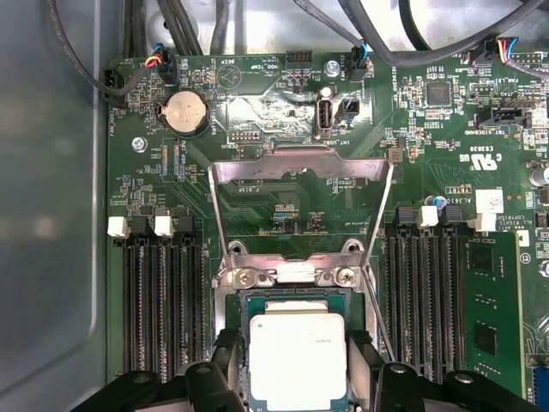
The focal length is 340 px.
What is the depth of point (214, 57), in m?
0.167
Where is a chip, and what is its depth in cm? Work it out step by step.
Pixel: (439, 96)
Edge pixels: (438, 82), (438, 106)
Size in the image = 106 − 82 = 24 px
True size ≈ 1.1 cm
Depth = focal length × true size ÷ size in the image = 340 × 1.1 ÷ 24 = 15.6 cm
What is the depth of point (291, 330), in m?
0.150
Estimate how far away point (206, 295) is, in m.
0.160
